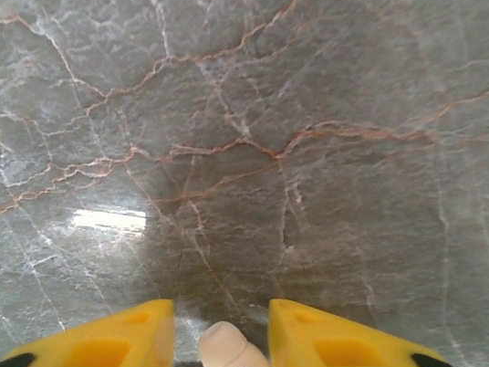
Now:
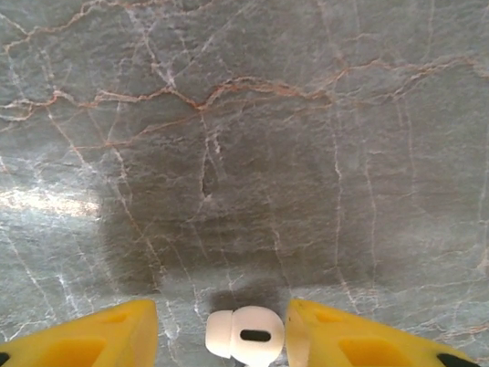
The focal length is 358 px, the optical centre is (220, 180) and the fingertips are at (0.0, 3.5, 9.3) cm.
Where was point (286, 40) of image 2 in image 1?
[374, 78]
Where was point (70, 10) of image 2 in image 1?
[143, 69]
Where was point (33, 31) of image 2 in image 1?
[110, 93]
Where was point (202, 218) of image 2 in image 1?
[283, 270]
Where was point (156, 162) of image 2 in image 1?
[233, 214]
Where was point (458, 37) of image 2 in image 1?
out of view
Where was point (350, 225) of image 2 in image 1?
[462, 280]
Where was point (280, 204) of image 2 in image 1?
[372, 256]
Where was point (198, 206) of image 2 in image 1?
[279, 258]
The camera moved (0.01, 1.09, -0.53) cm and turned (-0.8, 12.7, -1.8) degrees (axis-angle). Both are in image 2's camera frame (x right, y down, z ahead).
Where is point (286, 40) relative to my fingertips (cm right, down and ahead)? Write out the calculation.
Same point in image 1: (374, 78)
Lens distortion: small
Without the rotation = (374, 78) rotated by (0.8, -12.7, 1.8) degrees = (290, 83)
Shift in y = 83 - 40 = 43 px
Pixels from centre = 83 - 180 = -97 px
Depth = (focal length · move down - pixels from centre · move ahead) / shift = (358 · 1.09 - (-97) · (-0.53)) / 43 = (390.22 - 51.41) / 43 = 338.81 / 43 = 7.9 cm
Right of the camera = (x - centre x) · depth / focal length = (286 - 220) · 7.9 / 358 = 1.5 cm
Down from the camera = (y - centre y) · depth / focal length = (40 - 180) · 7.9 / 358 = -3.1 cm
Offset = (right, down, depth) - fingertips = (1.5, -3.1, 7.9) - (0.0, 3.5, 9.3) = (1.5, -6.6, -1.4) cm
Between the fingers? no
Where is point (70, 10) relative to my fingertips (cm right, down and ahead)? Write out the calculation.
Same point in image 1: (143, 69)
Lens distortion: small
Without the rotation = (143, 69) rotated by (0.8, -12.7, 1.8) degrees = (58, 51)
Shift in y = 51 - 10 = 41 px
Pixels from centre = 51 - 180 = -129 px
Depth = (focal length · move down - pixels from centre · move ahead) / shift = (358 · 1.09 - (-129) · (-0.53)) / 41 = (390.22 - 68.37) / 41 = 321.85 / 41 = 7.9 cm
Right of the camera = (x - centre x) · depth / focal length = (70 - 220) · 7.9 / 358 = -3.3 cm
Down from the camera = (y - centre y) · depth / focal length = (10 - 180) · 7.9 / 358 = -3.8 cm
Offset = (right, down, depth) - fingertips = (-3.3, -3.8, 7.9) - (0.0, 3.5, 9.3) = (-3.3, -7.3, -1.4) cm
Between the fingers? no
